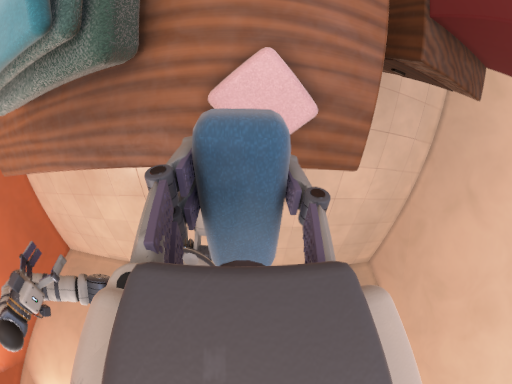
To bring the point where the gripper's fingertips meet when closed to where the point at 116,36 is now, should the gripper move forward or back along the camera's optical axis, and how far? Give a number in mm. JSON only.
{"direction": "forward", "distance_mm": 59}

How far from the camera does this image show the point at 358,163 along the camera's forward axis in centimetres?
47.6

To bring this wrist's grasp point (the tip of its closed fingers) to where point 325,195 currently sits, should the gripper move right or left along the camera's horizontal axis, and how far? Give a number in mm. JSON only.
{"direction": "right", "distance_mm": 47}

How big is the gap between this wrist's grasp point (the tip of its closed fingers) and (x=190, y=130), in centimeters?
33.3

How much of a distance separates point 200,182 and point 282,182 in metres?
0.045

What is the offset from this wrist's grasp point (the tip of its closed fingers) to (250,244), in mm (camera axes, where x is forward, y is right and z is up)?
(0, 6, -47)

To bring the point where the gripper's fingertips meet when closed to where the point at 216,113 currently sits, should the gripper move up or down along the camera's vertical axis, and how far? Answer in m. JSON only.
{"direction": "up", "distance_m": 0.030}

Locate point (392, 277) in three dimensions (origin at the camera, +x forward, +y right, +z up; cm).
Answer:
(162.0, 145.3, -91.0)

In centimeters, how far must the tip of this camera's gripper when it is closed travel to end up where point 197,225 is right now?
72.5

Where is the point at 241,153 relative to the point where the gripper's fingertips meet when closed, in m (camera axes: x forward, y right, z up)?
(-0.038, 0.003, 0.007)

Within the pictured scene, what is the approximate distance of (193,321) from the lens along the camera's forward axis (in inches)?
0.65

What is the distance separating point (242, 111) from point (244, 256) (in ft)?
0.325

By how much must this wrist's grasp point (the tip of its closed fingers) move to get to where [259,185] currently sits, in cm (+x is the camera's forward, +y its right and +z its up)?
(-2.7, 1.2, -0.8)

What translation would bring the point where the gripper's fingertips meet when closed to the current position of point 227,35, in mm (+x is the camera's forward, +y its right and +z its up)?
(163, -45, 289)

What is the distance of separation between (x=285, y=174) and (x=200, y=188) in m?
0.048

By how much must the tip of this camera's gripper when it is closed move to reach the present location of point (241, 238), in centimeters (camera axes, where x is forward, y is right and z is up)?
(-0.4, 0.1, -4.2)

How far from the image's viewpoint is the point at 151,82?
335 millimetres

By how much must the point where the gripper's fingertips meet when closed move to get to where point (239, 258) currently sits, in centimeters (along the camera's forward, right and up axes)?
(0.9, -0.2, -6.1)

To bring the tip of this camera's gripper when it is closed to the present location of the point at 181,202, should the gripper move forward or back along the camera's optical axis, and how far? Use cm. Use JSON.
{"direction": "back", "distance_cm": 2.1}

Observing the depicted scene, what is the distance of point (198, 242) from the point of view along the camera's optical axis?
81.6cm
